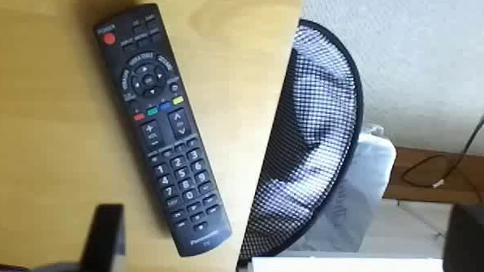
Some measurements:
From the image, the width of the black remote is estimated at 1.8 in.
